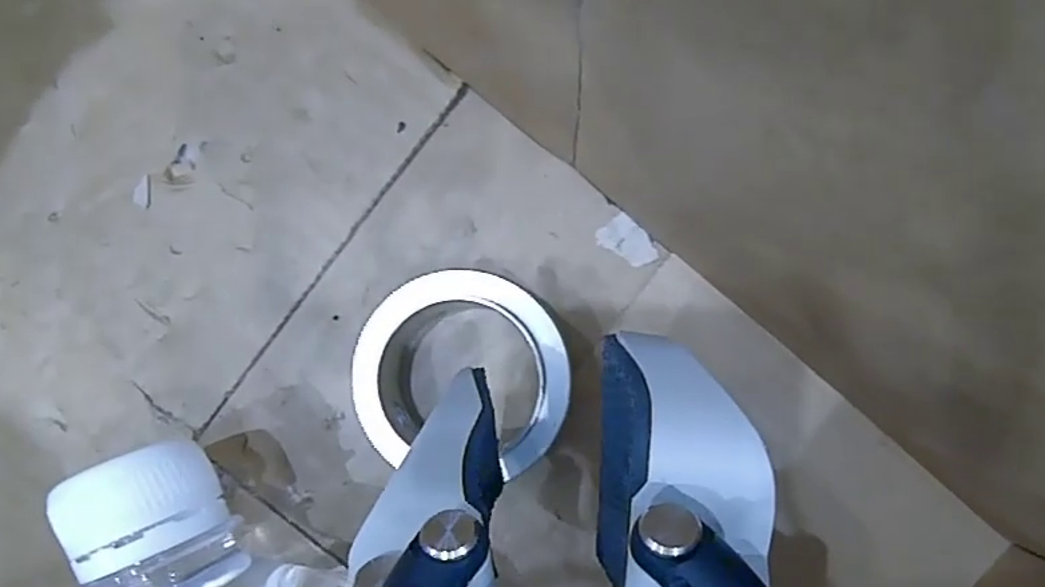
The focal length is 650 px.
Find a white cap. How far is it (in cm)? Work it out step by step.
Pixel: (155, 499)
Edge pixels: (116, 459), (156, 554)
Apparent span = √((156 − 116)² + (554 − 459)²) = 103 px
Physical span ≈ 2.0 cm
Distance = focal length × physical span ÷ apparent span = 650 × 2.0 ÷ 103 = 12.6 cm
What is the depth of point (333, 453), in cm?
15.9
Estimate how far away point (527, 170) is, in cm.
15.6
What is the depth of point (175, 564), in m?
0.13
